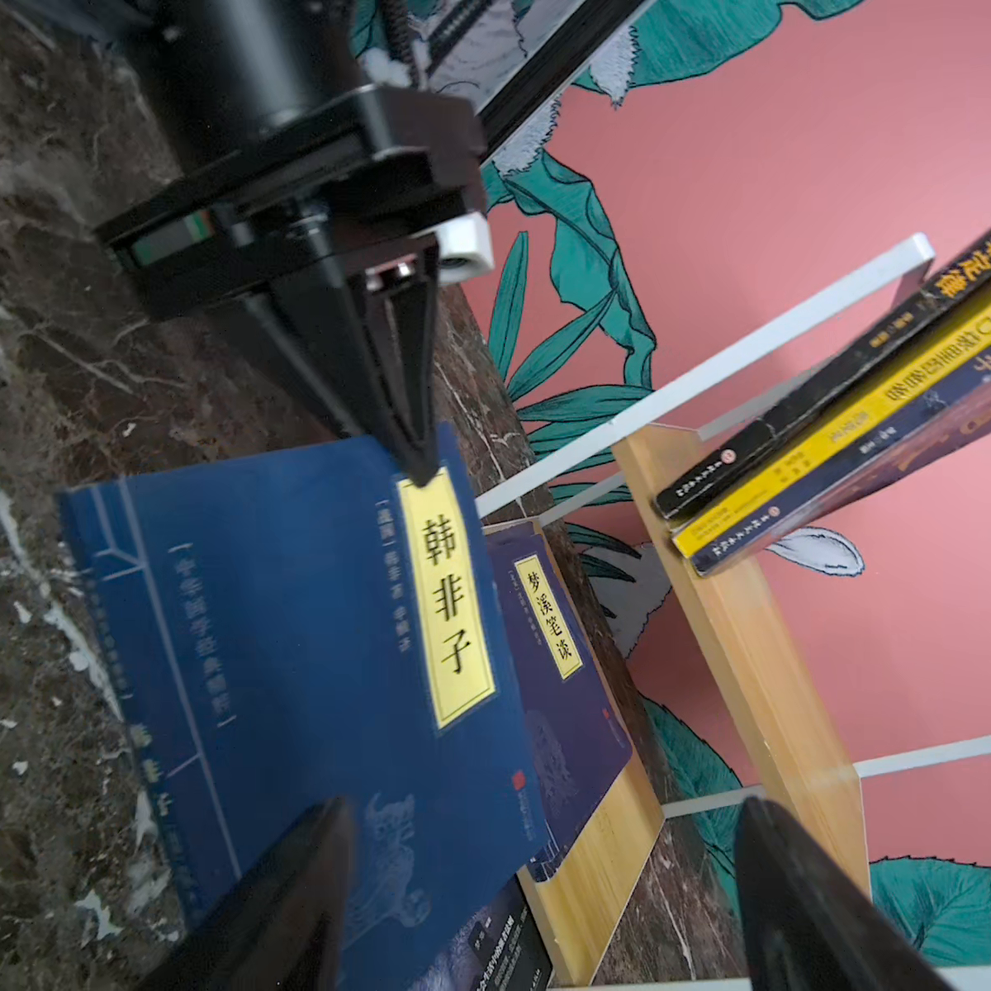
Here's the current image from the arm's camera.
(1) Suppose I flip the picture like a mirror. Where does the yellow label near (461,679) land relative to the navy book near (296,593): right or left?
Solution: Left.
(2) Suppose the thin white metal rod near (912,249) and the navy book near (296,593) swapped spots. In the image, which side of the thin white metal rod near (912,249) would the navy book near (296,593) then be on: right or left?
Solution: Right.
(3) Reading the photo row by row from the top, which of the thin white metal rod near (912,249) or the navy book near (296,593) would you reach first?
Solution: The thin white metal rod.
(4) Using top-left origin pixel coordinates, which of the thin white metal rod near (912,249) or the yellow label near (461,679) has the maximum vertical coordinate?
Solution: The yellow label.
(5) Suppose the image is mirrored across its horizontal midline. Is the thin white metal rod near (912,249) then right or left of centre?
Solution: Right.
